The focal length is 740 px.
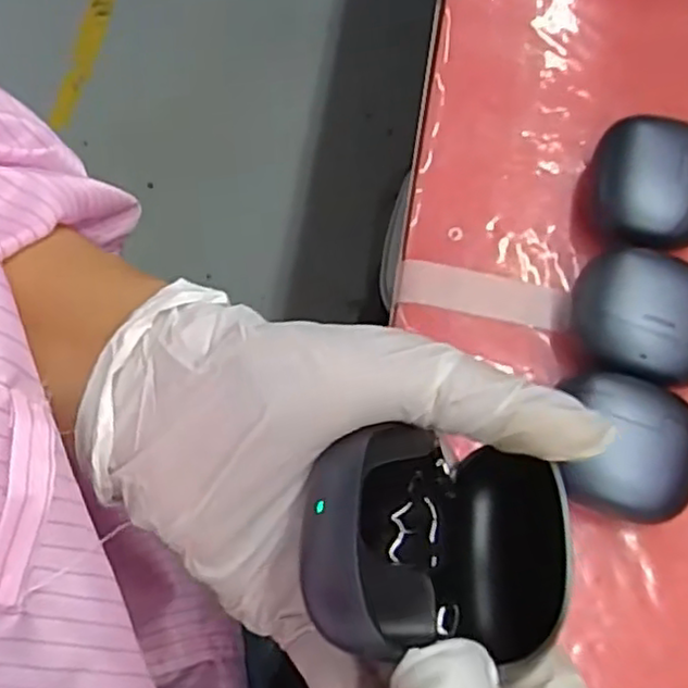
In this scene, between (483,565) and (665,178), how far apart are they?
0.183 meters

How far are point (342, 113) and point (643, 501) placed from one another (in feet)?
5.528

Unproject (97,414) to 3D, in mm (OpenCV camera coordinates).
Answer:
(-63, 18, 191)

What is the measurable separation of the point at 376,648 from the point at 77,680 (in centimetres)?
6.8

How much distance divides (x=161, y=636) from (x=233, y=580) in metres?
0.097

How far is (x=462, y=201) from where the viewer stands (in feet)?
1.057

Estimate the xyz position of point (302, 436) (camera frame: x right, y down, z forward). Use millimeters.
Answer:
(-10, 23, 181)

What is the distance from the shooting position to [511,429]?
0.182 meters

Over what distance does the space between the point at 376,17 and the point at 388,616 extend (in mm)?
1647

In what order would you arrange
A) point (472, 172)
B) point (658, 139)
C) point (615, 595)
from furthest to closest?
1. point (472, 172)
2. point (658, 139)
3. point (615, 595)

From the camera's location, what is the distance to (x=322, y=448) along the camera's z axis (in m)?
0.183

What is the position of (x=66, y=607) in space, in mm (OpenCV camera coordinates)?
(-63, 59, 168)

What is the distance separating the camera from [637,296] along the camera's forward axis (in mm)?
271

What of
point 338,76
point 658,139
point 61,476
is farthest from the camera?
point 338,76

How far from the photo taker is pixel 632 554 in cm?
26.8

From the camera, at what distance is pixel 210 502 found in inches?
7.44

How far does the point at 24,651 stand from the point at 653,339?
0.727 feet

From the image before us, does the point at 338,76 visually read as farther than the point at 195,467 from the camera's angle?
Yes

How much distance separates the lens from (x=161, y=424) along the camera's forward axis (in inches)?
7.29

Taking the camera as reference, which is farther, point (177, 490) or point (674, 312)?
point (674, 312)

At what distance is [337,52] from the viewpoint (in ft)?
5.703

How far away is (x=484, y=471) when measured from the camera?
0.647 feet

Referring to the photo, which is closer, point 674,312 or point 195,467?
point 195,467
